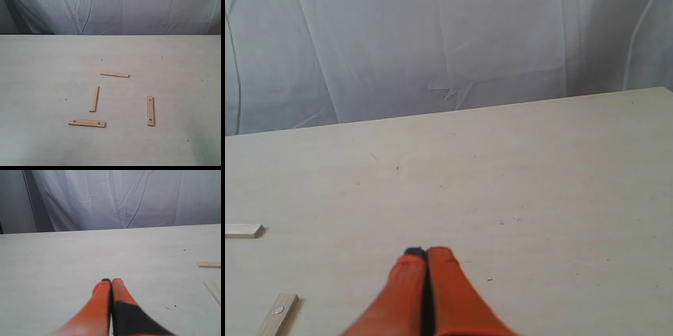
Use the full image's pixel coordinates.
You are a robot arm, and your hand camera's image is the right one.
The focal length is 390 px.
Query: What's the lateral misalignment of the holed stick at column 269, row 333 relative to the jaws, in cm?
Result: Left by 13.9 centimeters.
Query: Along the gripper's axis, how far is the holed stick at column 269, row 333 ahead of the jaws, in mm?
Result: About 174 millimeters.
